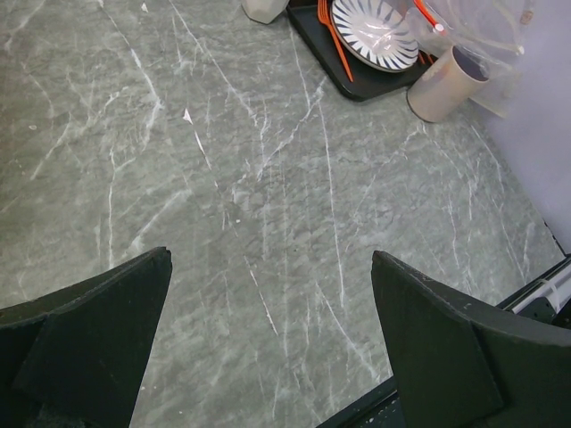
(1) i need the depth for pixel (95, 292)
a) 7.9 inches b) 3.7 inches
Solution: b) 3.7 inches
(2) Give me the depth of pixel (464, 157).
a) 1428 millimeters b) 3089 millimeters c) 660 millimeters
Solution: c) 660 millimeters
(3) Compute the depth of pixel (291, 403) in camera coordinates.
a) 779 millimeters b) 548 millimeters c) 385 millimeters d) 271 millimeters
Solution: c) 385 millimeters
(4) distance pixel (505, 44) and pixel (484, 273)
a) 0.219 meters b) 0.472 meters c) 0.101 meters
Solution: b) 0.472 meters
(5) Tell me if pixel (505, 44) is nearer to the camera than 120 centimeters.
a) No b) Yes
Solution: b) Yes
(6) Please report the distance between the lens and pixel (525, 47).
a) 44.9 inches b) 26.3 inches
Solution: b) 26.3 inches
